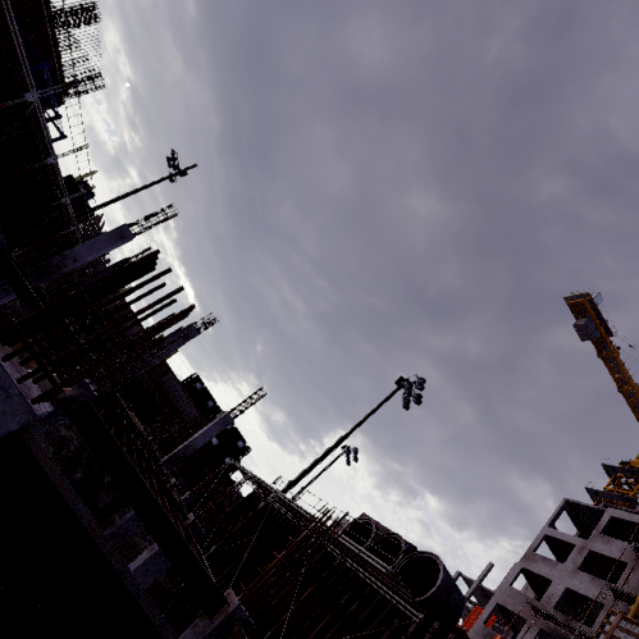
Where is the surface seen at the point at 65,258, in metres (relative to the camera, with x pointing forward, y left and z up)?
(15.43, 10.05, 2.44)

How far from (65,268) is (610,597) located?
139ft

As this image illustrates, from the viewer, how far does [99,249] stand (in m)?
16.0

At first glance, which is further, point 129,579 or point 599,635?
point 599,635

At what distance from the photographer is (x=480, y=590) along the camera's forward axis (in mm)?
68848

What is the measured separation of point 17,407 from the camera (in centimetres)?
218

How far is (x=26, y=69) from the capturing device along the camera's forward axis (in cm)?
1177

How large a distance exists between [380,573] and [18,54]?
57.1 feet

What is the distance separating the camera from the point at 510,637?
37.3m

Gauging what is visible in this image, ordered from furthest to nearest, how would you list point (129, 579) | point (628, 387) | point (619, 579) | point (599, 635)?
point (628, 387), point (619, 579), point (599, 635), point (129, 579)

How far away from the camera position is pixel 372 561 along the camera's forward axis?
10578 millimetres

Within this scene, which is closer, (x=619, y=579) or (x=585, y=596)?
(x=585, y=596)

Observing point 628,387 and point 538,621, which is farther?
point 628,387

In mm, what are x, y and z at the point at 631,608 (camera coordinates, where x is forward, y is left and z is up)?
(28804, -20314, -18943)

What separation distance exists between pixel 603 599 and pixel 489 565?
42.4 m

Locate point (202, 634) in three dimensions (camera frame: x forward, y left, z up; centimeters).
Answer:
(695, 202, -536)

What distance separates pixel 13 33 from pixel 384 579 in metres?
17.5

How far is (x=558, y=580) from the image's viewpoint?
117 feet

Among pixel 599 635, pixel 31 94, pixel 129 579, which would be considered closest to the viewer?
pixel 129 579

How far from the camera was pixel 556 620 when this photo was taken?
1255 inches

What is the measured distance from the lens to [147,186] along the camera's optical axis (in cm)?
3158

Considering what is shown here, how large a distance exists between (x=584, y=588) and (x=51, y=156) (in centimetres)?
4556

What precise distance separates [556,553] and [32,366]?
4671cm
